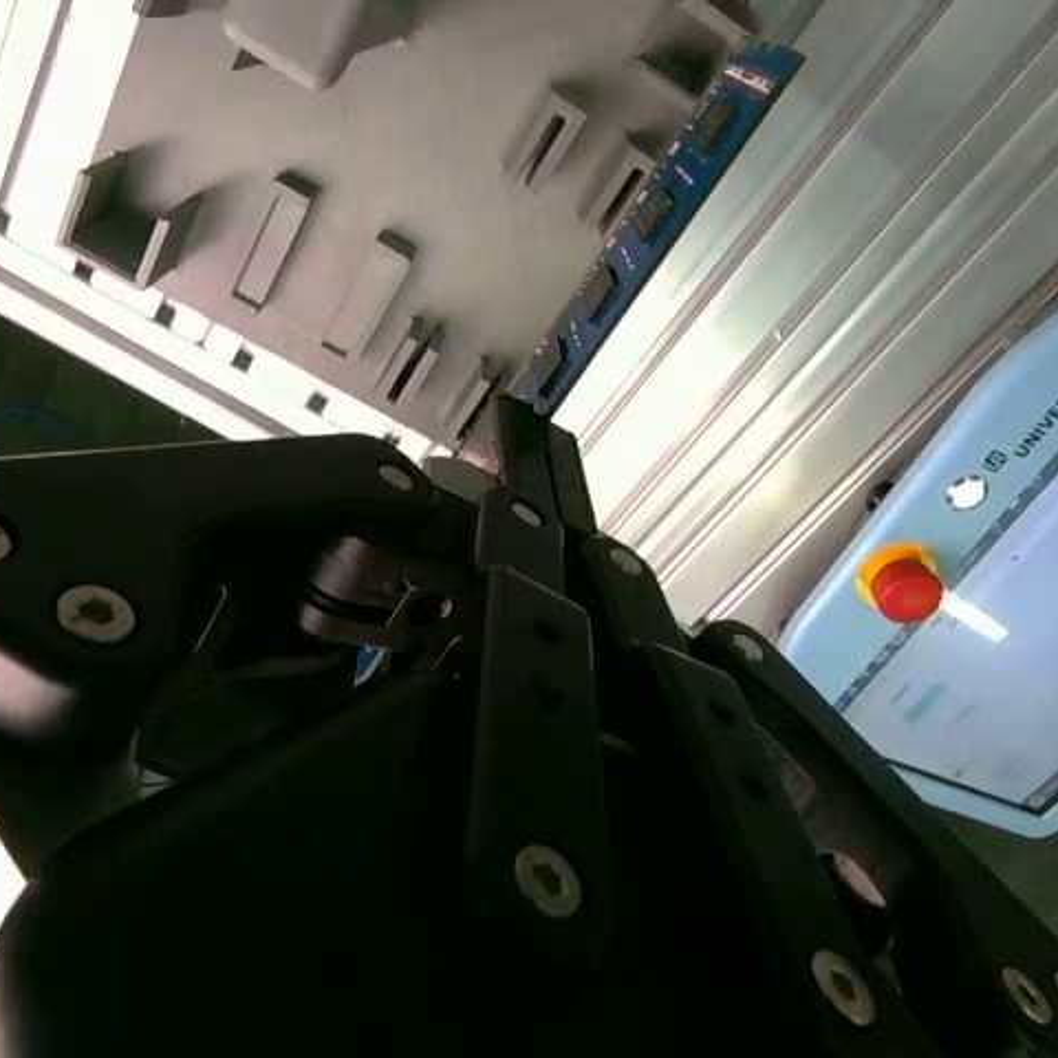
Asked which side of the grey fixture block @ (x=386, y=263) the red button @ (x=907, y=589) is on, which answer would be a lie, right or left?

Left.

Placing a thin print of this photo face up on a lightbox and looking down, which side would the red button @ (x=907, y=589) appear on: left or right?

Right.

